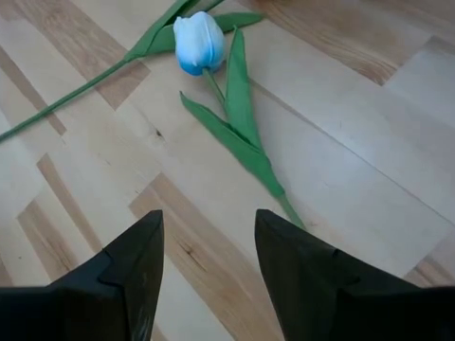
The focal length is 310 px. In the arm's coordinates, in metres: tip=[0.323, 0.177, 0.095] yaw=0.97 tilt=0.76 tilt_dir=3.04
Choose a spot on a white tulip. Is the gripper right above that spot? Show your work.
White tulip: at (199, 43)
Going straight down, the gripper lands at: (263, 240)
Error right in the picture ≈ -0.029 m
Error up in the picture ≈ 0.136 m
Picture right, in the arm's axes = (cos(yaw), sin(yaw)) = (cos(0.97), sin(0.97)) = (0.565, 0.825)
Picture up, in the arm's axes = (-sin(yaw), cos(yaw)) = (-0.825, 0.565)
Move = error right × picture right + error up × picture up = -0.029 × (0.565, 0.825) + 0.136 × (-0.825, 0.565) = (-0.129, 0.053) m
Goal = tip + move = (0.323, 0.177) + (-0.129, 0.053) = (0.194, 0.230) m
Length of the move = √((-0.129)² + 0.053²) = 0.139 m
Lined up (within 0.02 m)? 0.139 ≥ 0.02, so no
